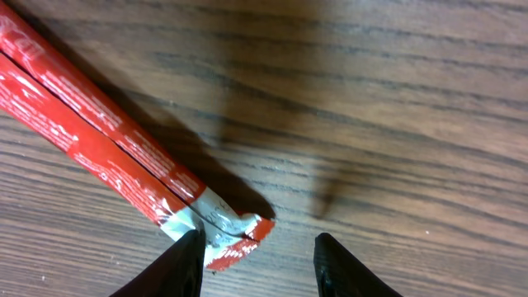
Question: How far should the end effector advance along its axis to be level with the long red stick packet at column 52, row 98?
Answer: 0.009 meters

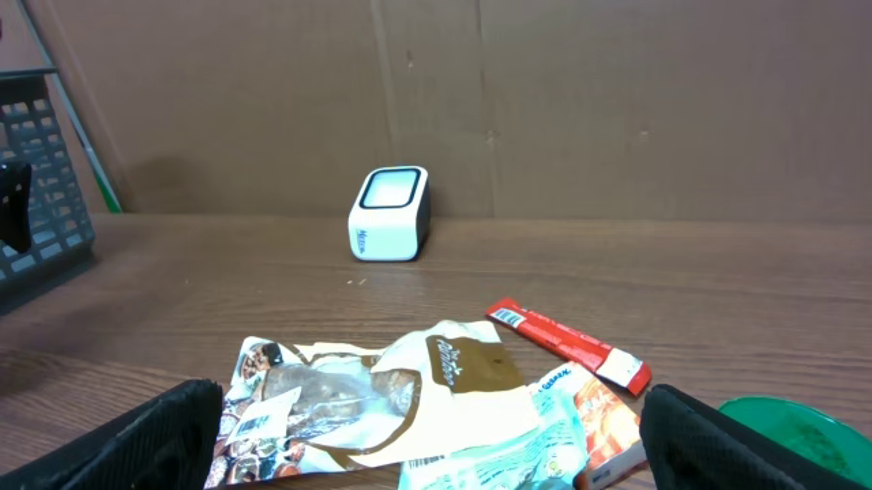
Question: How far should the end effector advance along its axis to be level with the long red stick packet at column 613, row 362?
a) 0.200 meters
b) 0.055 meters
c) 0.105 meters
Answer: a) 0.200 meters

